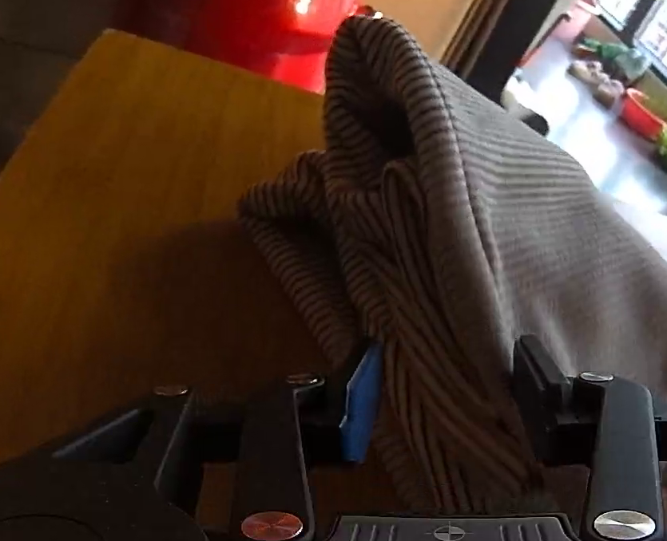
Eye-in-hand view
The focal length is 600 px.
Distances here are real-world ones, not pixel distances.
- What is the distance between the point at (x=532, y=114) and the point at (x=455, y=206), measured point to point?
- 183.6 cm.
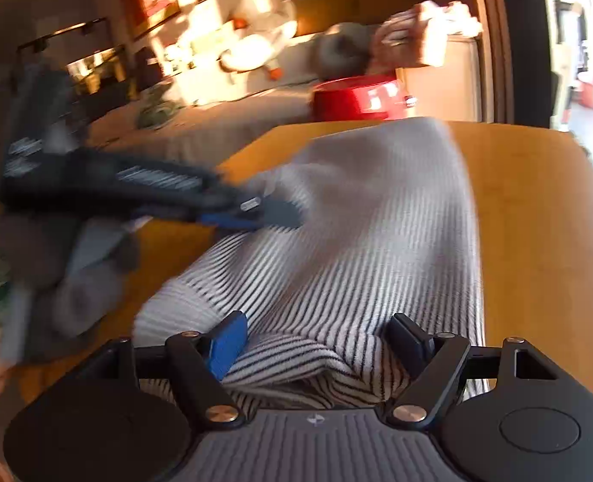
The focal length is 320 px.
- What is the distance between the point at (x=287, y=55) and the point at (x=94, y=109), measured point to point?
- 173.1 cm.
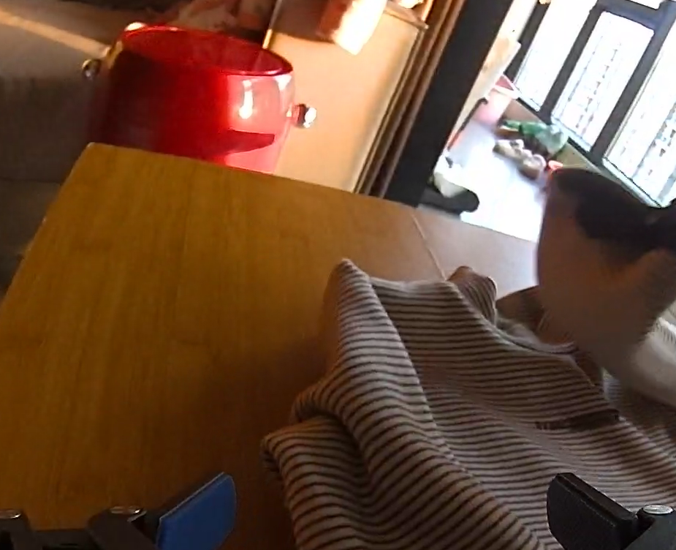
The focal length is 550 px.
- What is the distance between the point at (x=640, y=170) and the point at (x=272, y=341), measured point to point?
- 302.9 cm.
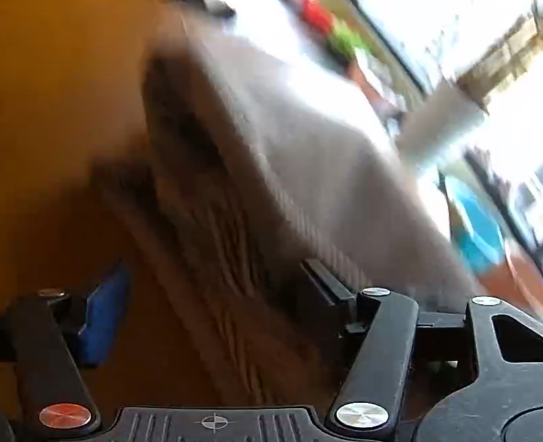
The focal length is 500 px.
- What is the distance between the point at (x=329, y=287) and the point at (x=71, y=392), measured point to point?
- 6.5 cm.
